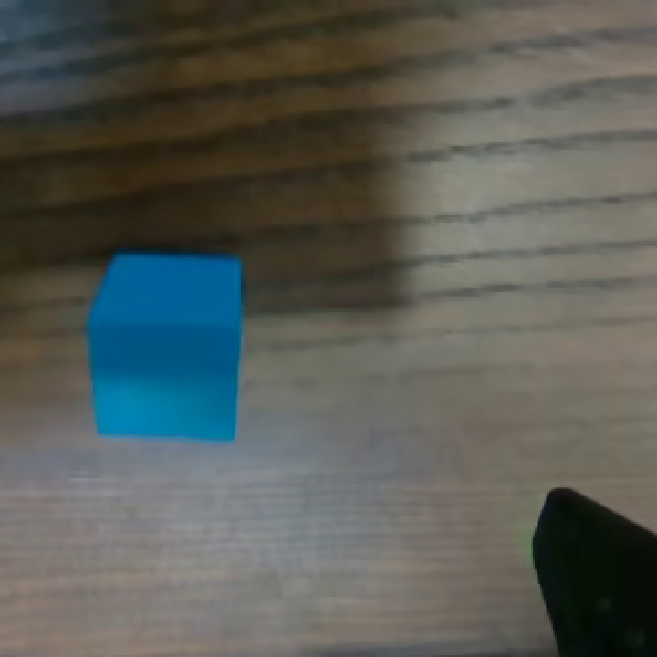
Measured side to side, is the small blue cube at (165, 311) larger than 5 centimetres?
nope
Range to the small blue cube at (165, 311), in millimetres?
104 millimetres
